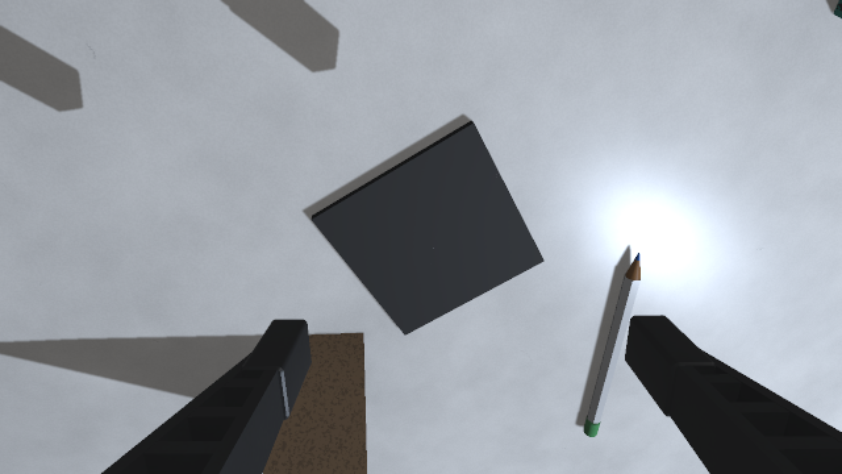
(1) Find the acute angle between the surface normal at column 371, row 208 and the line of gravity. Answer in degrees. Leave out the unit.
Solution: 0
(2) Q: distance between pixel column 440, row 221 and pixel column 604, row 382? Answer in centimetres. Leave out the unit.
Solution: 13.7
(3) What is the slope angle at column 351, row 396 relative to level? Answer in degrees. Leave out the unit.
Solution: 65
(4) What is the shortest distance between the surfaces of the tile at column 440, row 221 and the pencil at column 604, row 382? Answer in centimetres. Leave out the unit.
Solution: 4.3
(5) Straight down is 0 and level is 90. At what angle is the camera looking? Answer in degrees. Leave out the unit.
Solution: 30
